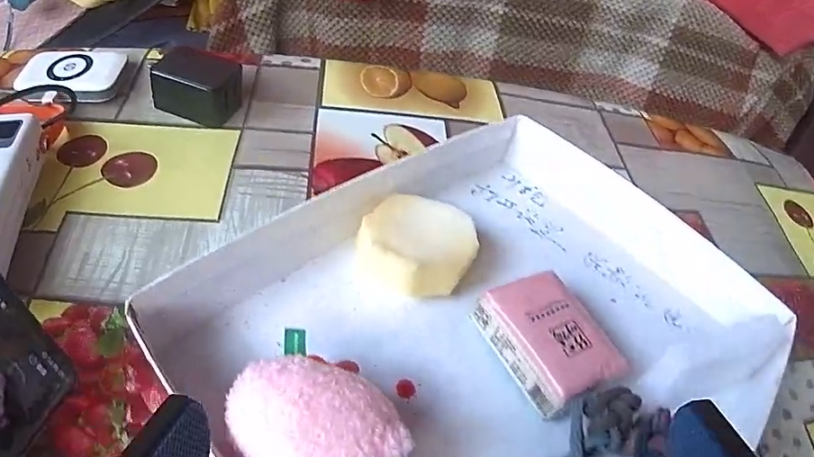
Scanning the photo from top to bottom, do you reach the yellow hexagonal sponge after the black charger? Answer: Yes.
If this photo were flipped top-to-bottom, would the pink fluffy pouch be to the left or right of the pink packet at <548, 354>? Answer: Left.
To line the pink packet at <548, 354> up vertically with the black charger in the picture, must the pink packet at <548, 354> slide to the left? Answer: Yes.
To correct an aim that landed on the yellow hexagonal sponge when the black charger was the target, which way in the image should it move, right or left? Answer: Left.
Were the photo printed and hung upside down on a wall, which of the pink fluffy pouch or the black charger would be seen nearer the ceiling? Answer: The pink fluffy pouch.
